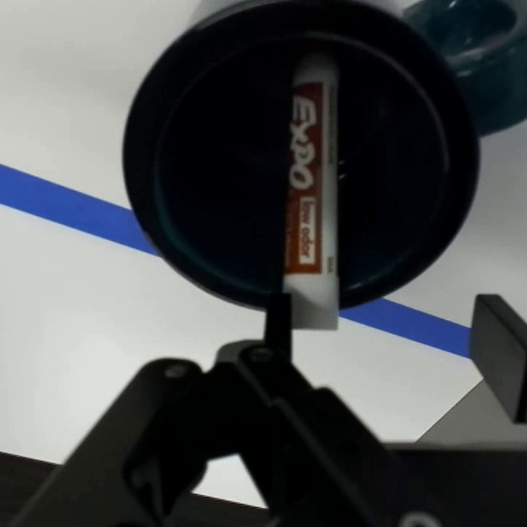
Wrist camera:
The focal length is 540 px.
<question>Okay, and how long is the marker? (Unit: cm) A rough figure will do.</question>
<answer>Approx. 9 cm.</answer>
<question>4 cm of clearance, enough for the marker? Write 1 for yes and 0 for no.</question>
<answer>1</answer>
